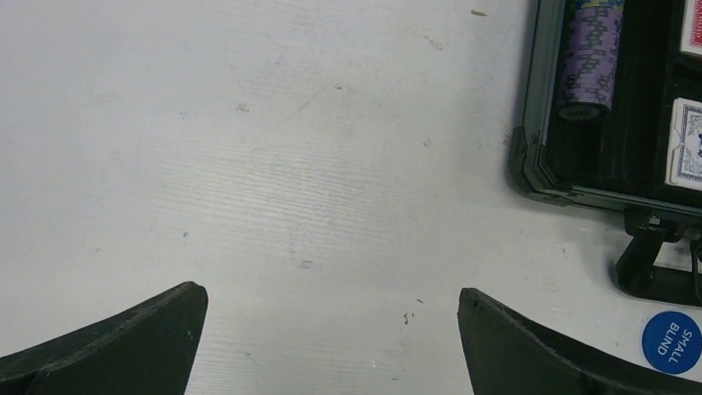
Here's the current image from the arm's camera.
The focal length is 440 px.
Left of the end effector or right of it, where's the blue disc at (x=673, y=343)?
The blue disc at (x=673, y=343)? right.
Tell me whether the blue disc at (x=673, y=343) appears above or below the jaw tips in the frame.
The blue disc at (x=673, y=343) appears below the jaw tips in the frame.
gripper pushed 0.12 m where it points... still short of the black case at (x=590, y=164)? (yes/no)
Yes
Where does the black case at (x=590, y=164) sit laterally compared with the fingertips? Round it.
It comes to 0.18 m to the right.
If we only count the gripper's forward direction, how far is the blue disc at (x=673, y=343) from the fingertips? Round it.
About 0.08 m.
